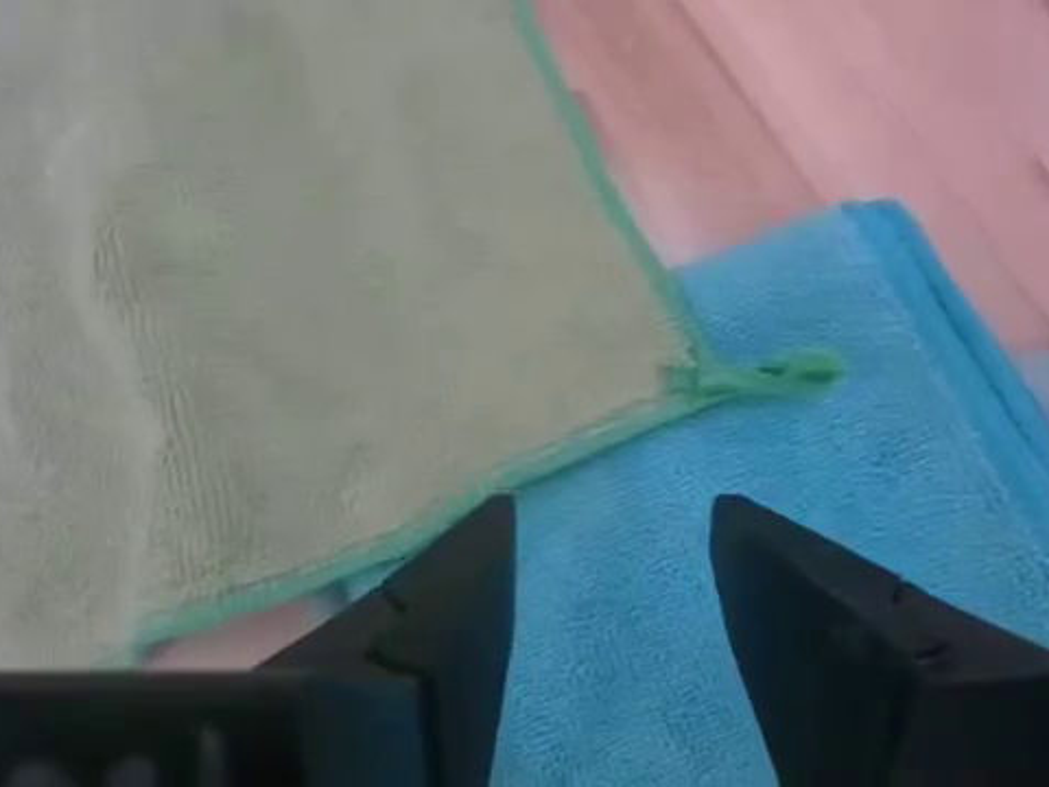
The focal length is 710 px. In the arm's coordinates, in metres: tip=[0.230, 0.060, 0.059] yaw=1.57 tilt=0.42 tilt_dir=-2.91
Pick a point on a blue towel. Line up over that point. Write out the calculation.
Blue towel: pixel (916, 462)
Spot straight below the gripper: (616, 490)
Gap right in the picture ≈ 0.063 m
Gap up in the picture ≈ 0.007 m
Picture right, in the arm's axes = (cos(yaw), sin(yaw)) = (cos(1.57), sin(1.57)) = (0.001, 1.000)
Picture up, in the arm's axes = (-sin(yaw), cos(yaw)) = (-1.000, 0.001)
Move = gap right × picture right + gap up × picture up = 0.063 × (0.001, 1.000) + 0.007 × (-1.000, 0.001) = (-0.007, 0.063) m
Target = tip + move = (0.230, 0.060) + (-0.007, 0.063) = (0.223, 0.123) m
Length of the move = √((-0.007)² + 0.063²) = 0.063 m
Lined up to begin with (within 0.02 m)? 0.063 ≥ 0.02, so no
